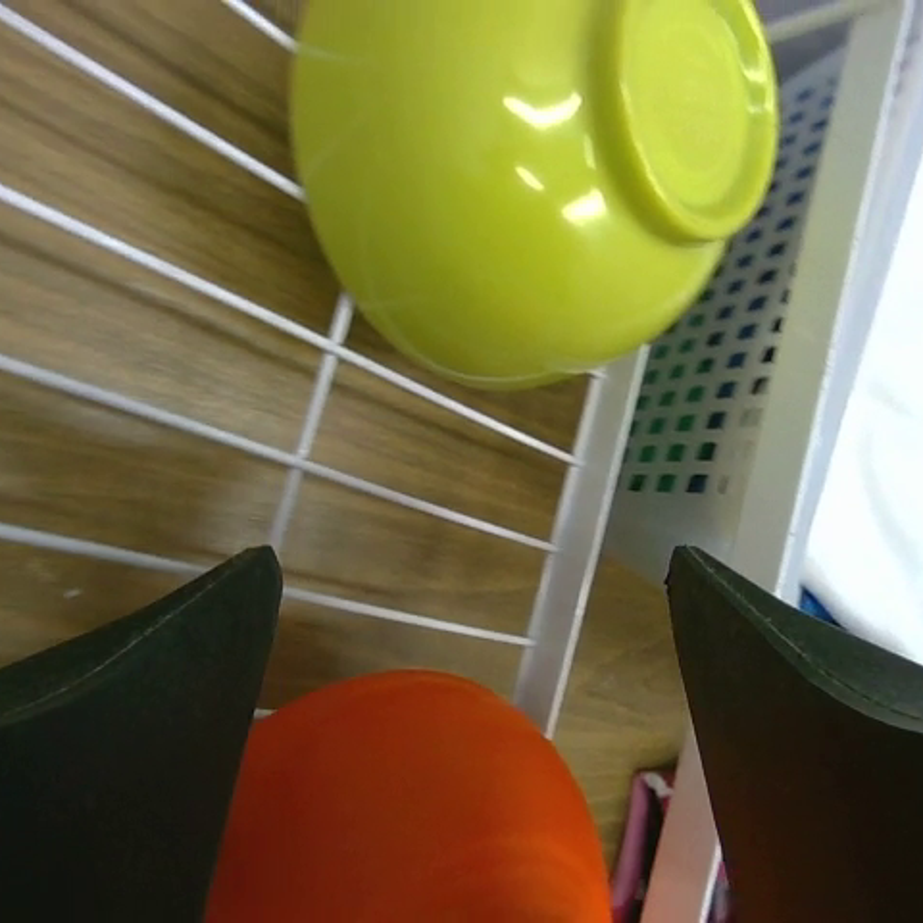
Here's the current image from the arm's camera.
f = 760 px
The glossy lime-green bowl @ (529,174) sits 74mm from the gripper's fingertips.
